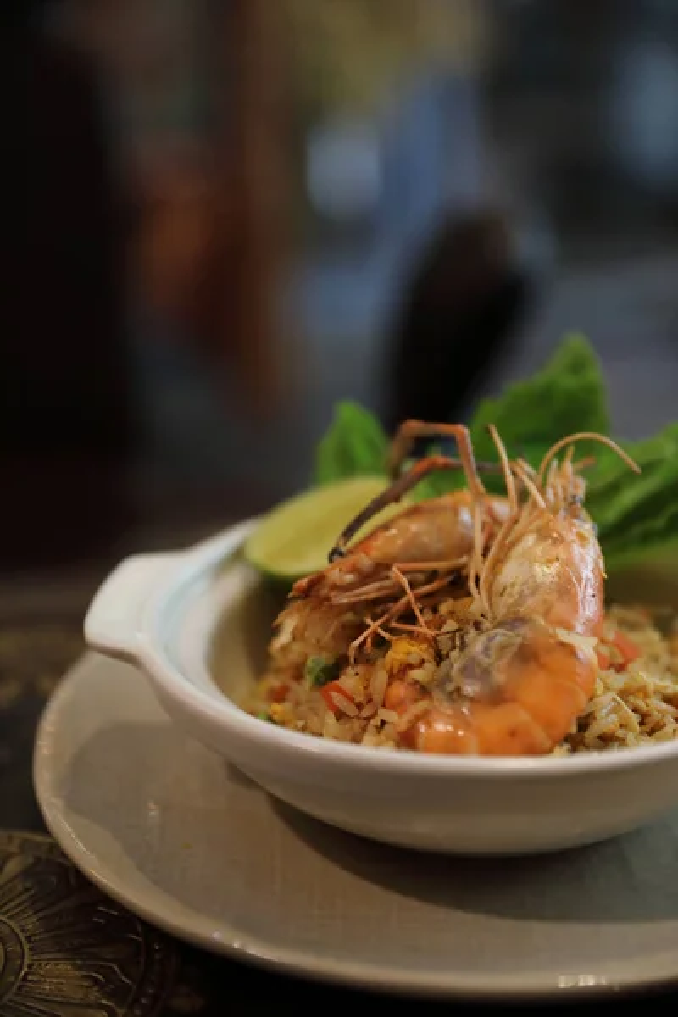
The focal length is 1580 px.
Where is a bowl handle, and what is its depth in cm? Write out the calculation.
Location: (126, 604)
Opposite edges: (100, 651), (156, 553)
Apparent span = √((156 − 100)² + (651 − 553)²) = 113 px
Physical span ≈ 3.0 cm
Distance from the camera = focal length × physical span ÷ apparent span = 1580 × 3.0 ÷ 113 = 41.9 cm
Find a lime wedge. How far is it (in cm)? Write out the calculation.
Location: (312, 526)
Opposite edges: (250, 563), (387, 482)
Apparent span = √((387 − 250)² + (563 − 482)²) = 159 px
Physical span ≈ 4.8 cm
Distance from the camera = focal length × physical span ÷ apparent span = 1580 × 4.8 ÷ 159 = 47.7 cm
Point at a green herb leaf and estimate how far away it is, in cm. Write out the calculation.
Location: (536, 414)
Opposite edges: (416, 499), (599, 366)
Apparent span = √((599 − 416)² + (499 − 366)²) = 226 px
Physical span ≈ 7.1 cm
Distance from the camera = focal length × physical span ÷ apparent span = 1580 × 7.1 ÷ 226 = 49.6 cm
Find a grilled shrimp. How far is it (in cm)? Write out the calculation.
Location: (522, 629)
Opposite edges: (475, 751), (597, 436)
Apparent span = √((597 − 475)² + (751 − 436)²) = 338 px
Physical span ≈ 7.8 cm
Distance from the camera = focal length × physical span ÷ apparent span = 1580 × 7.8 ÷ 338 = 36.5 cm
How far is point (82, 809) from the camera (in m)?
0.395
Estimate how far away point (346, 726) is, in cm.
38.3
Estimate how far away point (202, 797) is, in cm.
40.6
